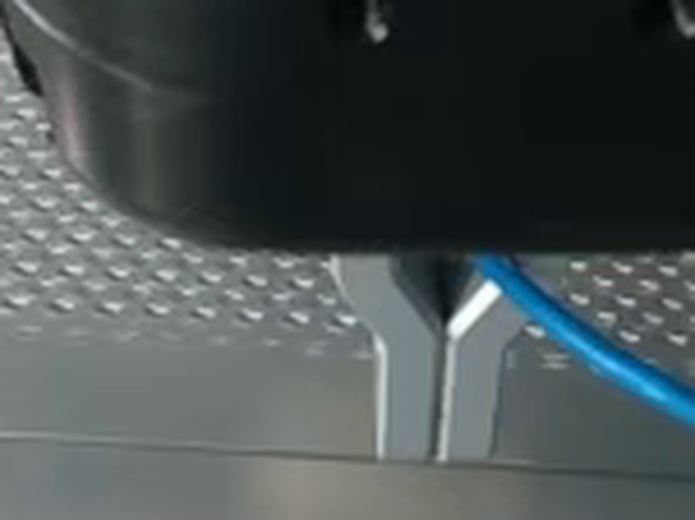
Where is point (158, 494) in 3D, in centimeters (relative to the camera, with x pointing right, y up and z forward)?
(-7.1, -8.9, 52.4)

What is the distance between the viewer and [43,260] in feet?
1.994

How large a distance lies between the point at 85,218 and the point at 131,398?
0.107 meters

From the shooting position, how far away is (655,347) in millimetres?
585

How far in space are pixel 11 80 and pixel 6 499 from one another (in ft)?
0.822

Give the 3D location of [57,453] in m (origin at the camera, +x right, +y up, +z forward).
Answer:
(-0.112, -0.075, 0.535)

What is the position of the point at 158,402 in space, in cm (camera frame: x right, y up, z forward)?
(-7.5, -5.7, 55.4)

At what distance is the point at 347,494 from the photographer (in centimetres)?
52.7

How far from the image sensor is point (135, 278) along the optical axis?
60.2cm

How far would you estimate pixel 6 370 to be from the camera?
0.564m

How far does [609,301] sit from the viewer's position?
60.2 cm

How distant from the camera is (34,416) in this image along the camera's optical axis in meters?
0.547

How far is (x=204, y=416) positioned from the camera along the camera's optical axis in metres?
0.550

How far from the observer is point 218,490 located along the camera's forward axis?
527 mm
